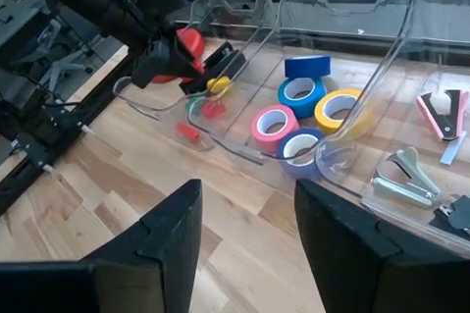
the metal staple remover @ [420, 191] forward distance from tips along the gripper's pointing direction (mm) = 160
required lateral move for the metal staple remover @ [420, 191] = right
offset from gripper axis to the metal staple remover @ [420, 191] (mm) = 173 right / 95 down
